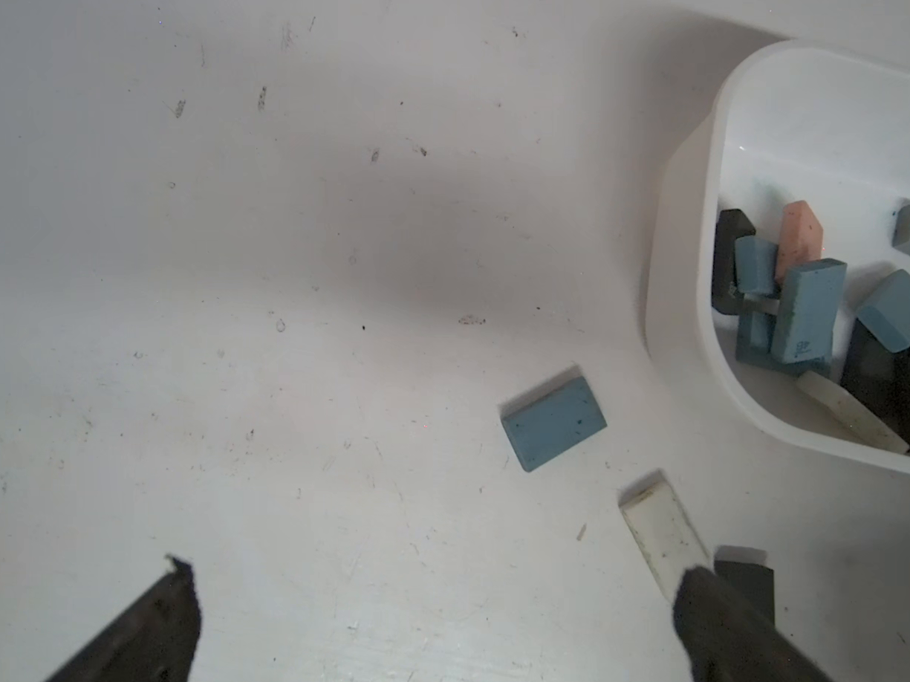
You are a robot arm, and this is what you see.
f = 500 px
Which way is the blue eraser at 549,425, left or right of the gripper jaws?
right
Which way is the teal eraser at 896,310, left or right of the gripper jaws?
right
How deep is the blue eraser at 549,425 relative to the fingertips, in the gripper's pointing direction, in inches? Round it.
approximately 5 inches
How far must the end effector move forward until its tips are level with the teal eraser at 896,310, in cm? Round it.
approximately 16 centimetres
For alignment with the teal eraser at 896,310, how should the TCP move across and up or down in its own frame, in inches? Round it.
right: 9 inches and down: 1 inch
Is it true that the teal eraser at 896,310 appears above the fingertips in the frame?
yes
